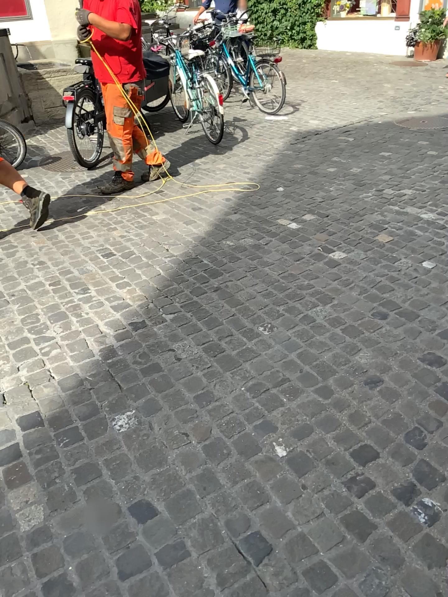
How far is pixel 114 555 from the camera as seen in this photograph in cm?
149

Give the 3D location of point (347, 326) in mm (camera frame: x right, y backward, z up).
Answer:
(615, -2445, -170)

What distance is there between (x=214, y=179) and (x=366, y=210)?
142cm

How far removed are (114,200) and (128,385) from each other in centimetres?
236

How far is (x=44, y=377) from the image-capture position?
7.18 feet

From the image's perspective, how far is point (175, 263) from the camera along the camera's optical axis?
10.1ft

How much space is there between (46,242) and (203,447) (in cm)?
224

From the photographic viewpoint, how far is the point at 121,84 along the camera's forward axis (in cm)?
402

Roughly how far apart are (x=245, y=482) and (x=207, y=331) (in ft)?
2.93

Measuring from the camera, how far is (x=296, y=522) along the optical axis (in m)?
1.57

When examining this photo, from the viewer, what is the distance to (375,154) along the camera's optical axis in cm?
489

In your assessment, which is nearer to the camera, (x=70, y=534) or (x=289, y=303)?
(x=70, y=534)

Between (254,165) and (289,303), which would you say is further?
(254,165)

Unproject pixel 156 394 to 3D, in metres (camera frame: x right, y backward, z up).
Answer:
(-0.28, -2.08, -0.43)

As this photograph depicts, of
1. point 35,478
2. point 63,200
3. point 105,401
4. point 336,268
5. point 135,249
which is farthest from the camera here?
point 63,200

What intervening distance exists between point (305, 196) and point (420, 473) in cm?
268

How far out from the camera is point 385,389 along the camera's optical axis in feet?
6.77

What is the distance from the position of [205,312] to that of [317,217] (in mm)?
1436

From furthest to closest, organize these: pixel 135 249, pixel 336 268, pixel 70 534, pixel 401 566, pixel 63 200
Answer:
1. pixel 63 200
2. pixel 135 249
3. pixel 336 268
4. pixel 70 534
5. pixel 401 566

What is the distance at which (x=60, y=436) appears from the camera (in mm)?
1894

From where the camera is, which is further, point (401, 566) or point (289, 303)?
point (289, 303)

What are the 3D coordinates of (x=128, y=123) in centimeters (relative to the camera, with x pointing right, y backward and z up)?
(-79, -414, 141)

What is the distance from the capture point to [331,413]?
1964 millimetres
